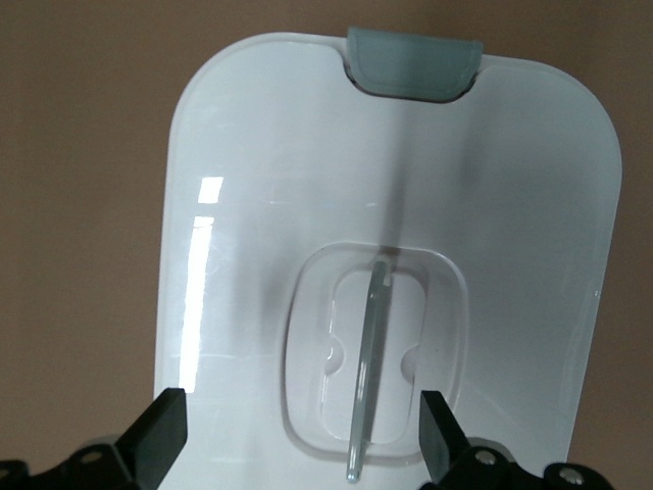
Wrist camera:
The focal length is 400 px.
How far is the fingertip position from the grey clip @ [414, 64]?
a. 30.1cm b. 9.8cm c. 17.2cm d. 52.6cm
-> c.
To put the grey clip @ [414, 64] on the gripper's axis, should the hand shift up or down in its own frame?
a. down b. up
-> b.
